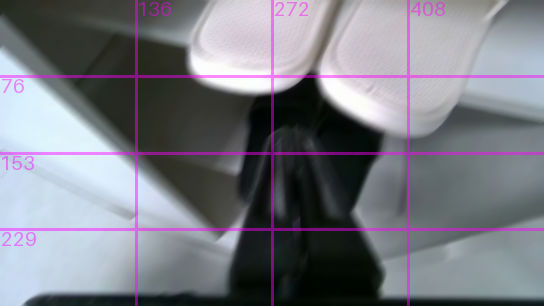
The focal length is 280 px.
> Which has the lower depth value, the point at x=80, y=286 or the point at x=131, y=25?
The point at x=131, y=25.
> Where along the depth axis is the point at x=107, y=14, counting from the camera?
8.3in.
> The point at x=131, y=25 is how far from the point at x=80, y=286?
26.1in.
